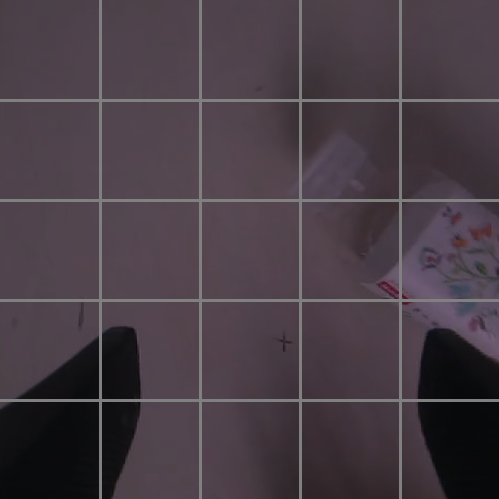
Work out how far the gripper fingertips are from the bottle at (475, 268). Approx. 5.5 inches.
